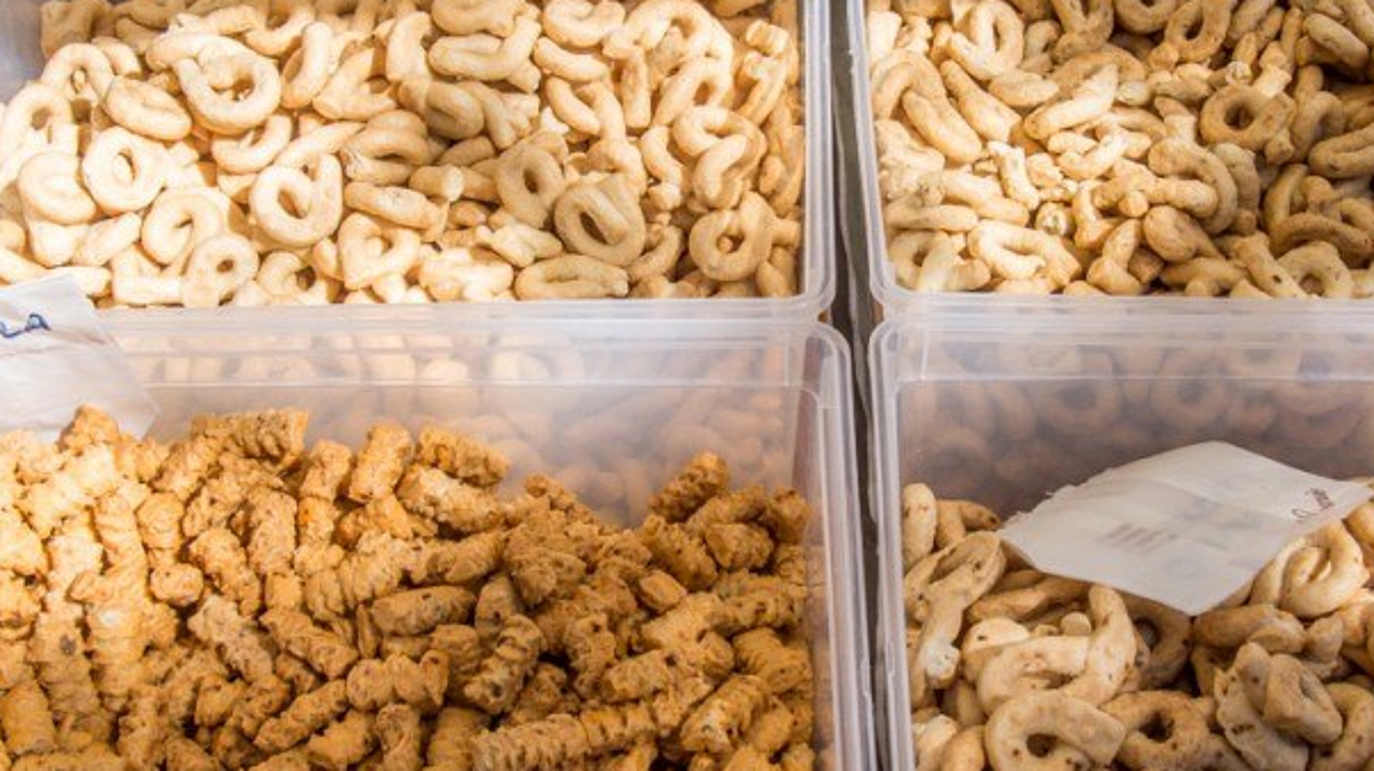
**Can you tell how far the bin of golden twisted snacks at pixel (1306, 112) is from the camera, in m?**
0.819

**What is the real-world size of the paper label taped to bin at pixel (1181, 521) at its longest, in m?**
0.114

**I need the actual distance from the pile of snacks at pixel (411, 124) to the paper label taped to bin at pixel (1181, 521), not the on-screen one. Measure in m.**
0.303

